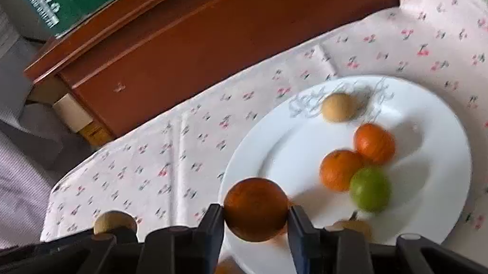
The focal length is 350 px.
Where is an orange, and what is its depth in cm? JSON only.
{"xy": [338, 167], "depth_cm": 25.0}
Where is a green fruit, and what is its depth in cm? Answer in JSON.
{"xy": [370, 184], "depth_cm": 22.2}
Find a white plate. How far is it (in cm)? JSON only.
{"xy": [285, 148], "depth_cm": 31.8}
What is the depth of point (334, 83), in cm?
33.2
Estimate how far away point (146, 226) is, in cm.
34.2
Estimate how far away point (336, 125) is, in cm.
31.0
